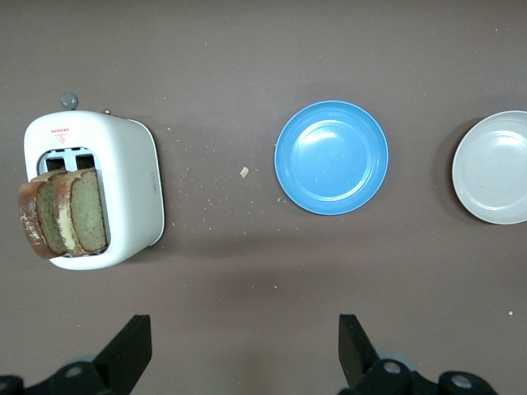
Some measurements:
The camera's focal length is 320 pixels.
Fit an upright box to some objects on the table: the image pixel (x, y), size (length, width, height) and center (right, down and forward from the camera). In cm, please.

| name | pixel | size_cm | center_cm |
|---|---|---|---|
| blue plate | [332, 157] | [19.5, 19.2, 1.9] | [12.0, -6.9, 57.2] |

